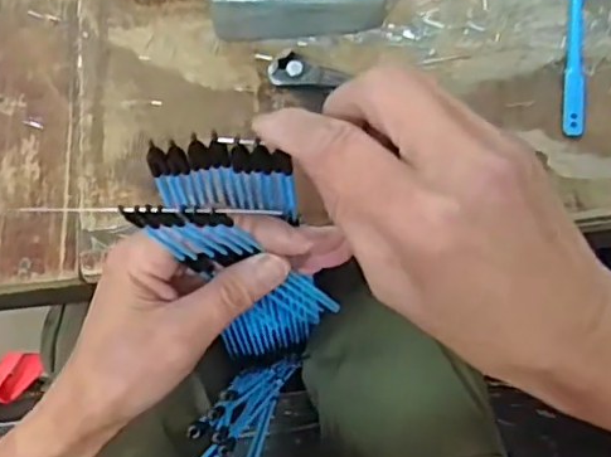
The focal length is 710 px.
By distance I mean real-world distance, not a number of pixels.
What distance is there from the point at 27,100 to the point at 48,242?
10.5 cm

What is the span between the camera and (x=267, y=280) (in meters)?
0.315

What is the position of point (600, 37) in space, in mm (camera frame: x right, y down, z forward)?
(199, -129, 490)

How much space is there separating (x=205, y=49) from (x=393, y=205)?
0.297 metres

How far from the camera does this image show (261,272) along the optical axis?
12.38 inches

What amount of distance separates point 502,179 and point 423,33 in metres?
0.286

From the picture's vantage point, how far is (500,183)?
0.228m

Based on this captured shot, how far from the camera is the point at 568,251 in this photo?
0.249 metres

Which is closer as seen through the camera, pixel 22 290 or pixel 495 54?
pixel 22 290

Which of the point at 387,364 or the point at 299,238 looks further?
the point at 387,364

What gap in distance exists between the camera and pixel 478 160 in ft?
0.748

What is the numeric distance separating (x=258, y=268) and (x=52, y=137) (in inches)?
8.35

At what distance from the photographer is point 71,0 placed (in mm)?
495

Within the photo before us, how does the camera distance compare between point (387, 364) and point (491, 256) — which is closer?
point (491, 256)

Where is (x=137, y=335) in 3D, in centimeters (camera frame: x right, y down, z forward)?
(-7.4, 4.7, 31.3)

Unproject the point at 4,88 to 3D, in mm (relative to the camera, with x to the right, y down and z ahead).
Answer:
(-199, -92, 470)

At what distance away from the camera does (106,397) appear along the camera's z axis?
314mm

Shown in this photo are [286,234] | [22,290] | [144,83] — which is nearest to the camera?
[286,234]

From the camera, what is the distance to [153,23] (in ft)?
1.609

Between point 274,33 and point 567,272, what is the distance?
0.296 meters

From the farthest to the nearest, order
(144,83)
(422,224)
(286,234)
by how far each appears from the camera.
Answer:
(144,83) → (286,234) → (422,224)

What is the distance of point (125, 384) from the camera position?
31.3 cm

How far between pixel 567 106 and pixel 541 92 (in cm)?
1.9
